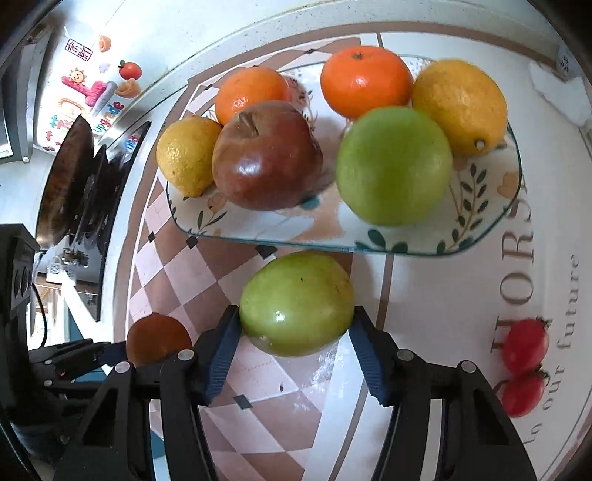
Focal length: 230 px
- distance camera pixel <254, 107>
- 10.7 cm.
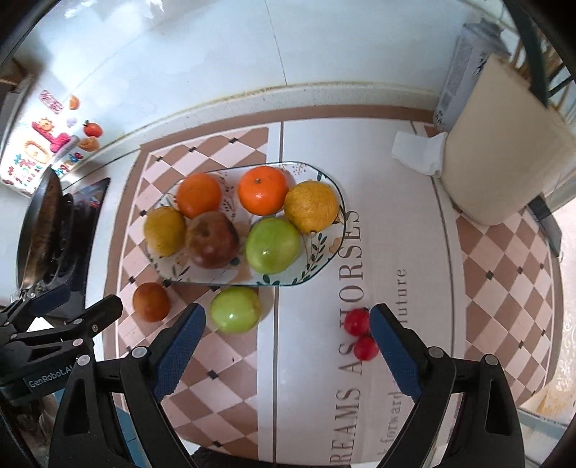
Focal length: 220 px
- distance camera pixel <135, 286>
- 29.9 cm.
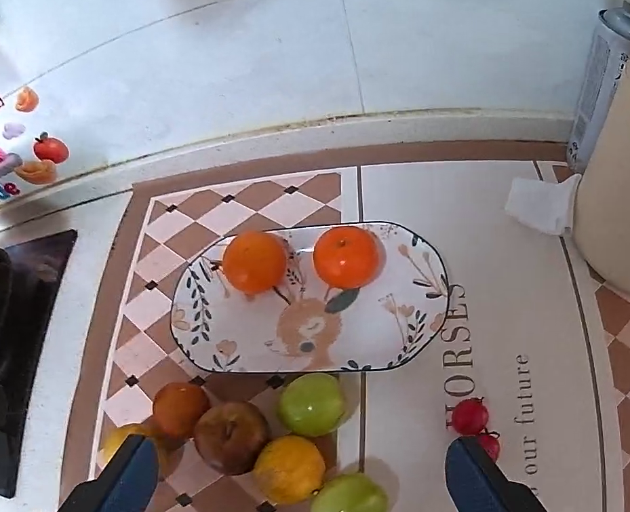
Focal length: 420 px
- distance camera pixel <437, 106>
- 48.2 cm.
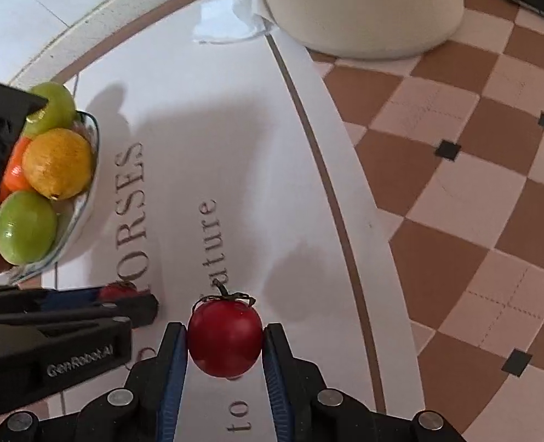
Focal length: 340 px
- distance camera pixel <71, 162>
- 21.1 cm.
